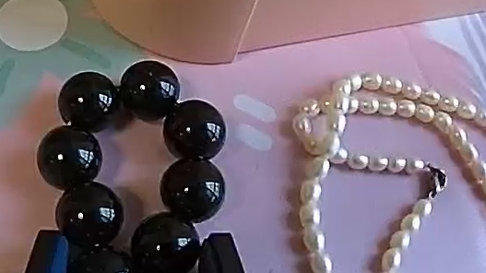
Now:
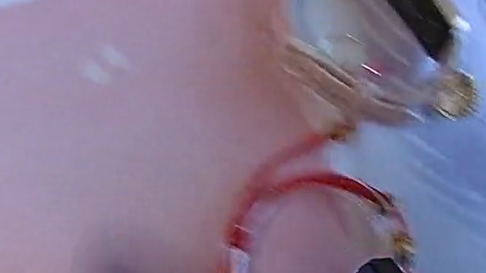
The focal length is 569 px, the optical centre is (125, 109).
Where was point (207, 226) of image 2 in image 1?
out of view
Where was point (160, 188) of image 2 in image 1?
out of view
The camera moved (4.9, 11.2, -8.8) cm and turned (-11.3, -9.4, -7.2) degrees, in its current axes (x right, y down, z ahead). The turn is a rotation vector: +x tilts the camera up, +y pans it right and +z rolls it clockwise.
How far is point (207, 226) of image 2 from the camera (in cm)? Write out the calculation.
In image 1: out of view, so can't triangulate
Depth by eye ≈ 17.3 cm
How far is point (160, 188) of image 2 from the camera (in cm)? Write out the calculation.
In image 1: out of view, so can't triangulate
Depth by eye ≈ 17.7 cm
